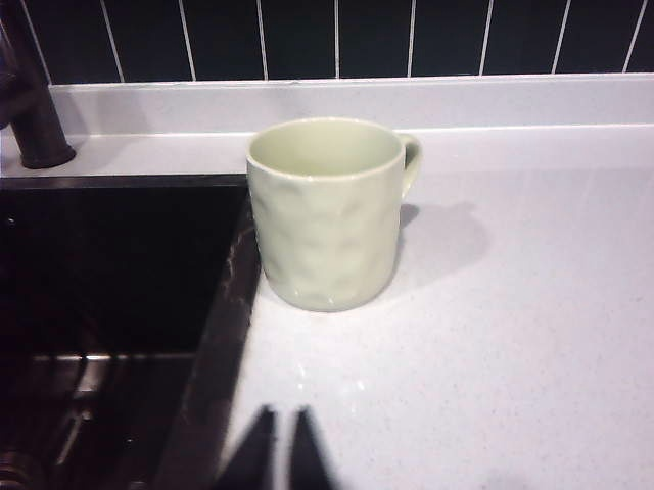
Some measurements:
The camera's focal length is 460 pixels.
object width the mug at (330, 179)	8.6 centimetres
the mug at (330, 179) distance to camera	23.4 centimetres
